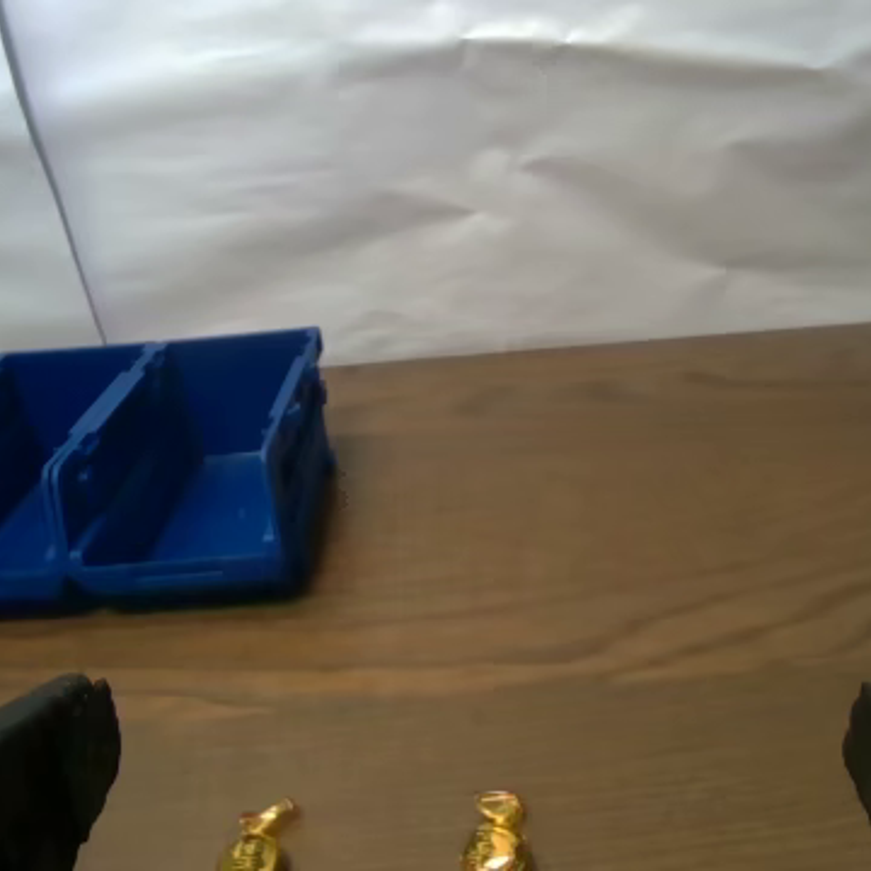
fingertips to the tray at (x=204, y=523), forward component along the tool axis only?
Roughly 0.289 meters.
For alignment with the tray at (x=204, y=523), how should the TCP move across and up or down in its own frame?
You'd move 0.164 meters to the left and 0.173 meters down.
